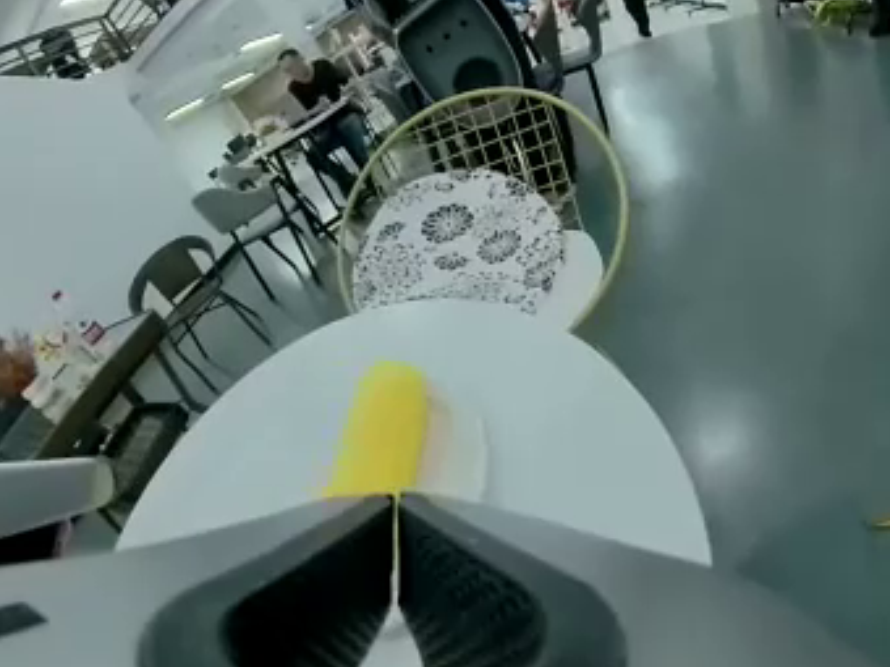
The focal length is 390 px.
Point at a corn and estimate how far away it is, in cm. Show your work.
Pixel: (386, 422)
Opposite edges: (346, 424), (424, 446)
Size in pixels = √((424 - 346)² + (446 - 424)²) = 81 px
Physical size ≈ 5.1 cm
Depth = focal length · physical size / size in pixels = 390 · 5.1 / 81 = 24.6 cm
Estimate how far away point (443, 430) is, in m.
0.278
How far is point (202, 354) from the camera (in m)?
2.373
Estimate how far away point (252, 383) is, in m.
0.442
